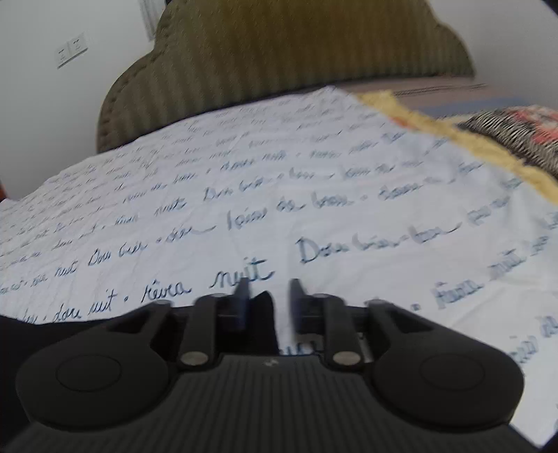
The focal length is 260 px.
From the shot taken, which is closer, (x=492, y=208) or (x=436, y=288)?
(x=436, y=288)

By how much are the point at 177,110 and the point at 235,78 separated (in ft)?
0.841

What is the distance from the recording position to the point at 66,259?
0.215 meters

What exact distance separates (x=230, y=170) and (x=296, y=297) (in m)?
0.237

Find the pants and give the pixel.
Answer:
[261,313]

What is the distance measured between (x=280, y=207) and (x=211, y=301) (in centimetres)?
13.8

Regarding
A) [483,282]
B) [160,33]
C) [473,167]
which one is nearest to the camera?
[483,282]

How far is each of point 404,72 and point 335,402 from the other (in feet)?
4.806

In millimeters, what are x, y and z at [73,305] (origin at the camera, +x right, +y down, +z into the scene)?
(-163, 58, 151)

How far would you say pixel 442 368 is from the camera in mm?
49

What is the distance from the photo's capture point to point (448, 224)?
165 millimetres

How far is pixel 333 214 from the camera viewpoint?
199mm

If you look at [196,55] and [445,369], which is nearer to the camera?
[445,369]

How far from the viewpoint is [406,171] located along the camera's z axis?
240mm

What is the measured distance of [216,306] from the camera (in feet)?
0.302

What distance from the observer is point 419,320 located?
7.2cm

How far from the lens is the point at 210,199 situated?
0.256 m

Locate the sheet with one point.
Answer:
(314, 195)

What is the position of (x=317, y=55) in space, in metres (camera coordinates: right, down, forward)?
(0.162, -0.746, 0.903)
